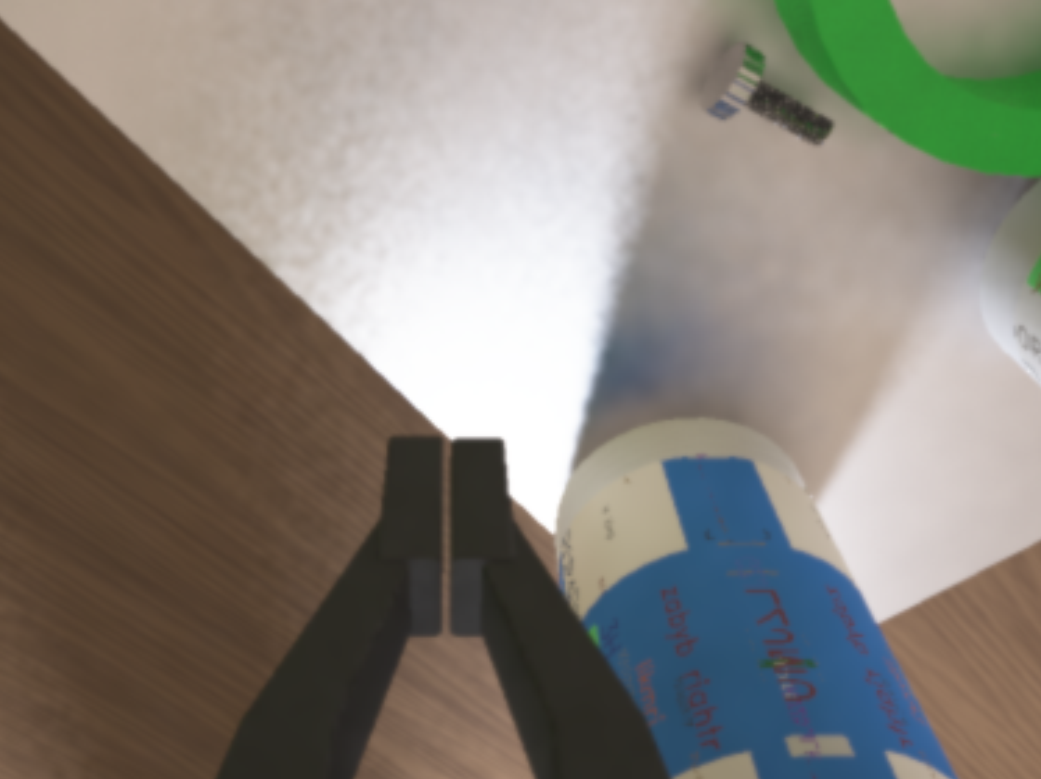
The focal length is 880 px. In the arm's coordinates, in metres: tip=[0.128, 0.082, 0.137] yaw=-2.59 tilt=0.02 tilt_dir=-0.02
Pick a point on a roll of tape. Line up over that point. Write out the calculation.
Roll of tape: pixel (875, 57)
Where the gripper would land: (454, 272)
Offset right in the image: about 0.072 m
Offset up in the image: about 0.053 m
Image right, in the arm's axes = (cos(yaw), sin(yaw)) = (cos(-2.59), sin(-2.59)) = (-0.852, -0.524)
Image up, in the arm's axes = (-sin(yaw), cos(yaw)) = (0.524, -0.852)
Move = offset right * image right + offset up * image up = 0.072 * (-0.852, -0.524) + 0.053 * (0.524, -0.852) = (-0.034, -0.083) m
New position = tip + move = (0.128, 0.082) + (-0.034, -0.083) = (0.094, -0.001) m
Distance to move = sqrt((-0.034)^2 + (-0.083)^2) = 0.090 m
Lined up before moving (within 0.02 m)? 0.090 >= 0.02, so no
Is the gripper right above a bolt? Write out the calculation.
Bolt: pixel (744, 90)
Where the gripper would land: (454, 272)
Offset right in the image: about 0.053 m
Offset up in the image: about 0.045 m
Image right, in the arm's axes = (cos(yaw), sin(yaw)) = (cos(-2.59), sin(-2.59)) = (-0.852, -0.524)
Image up, in the arm's axes = (-sin(yaw), cos(yaw)) = (0.524, -0.852)
Move = offset right * image right + offset up * image up = 0.053 * (-0.852, -0.524) + 0.045 * (0.524, -0.852) = (-0.022, -0.066) m
New position = tip + move = (0.128, 0.082) + (-0.022, -0.066) = (0.106, 0.016) m
Distance to move = sqrt((-0.022)^2 + (-0.066)^2) = 0.070 m
Lined up (within 0.02 m)? 0.070 >= 0.02, so no
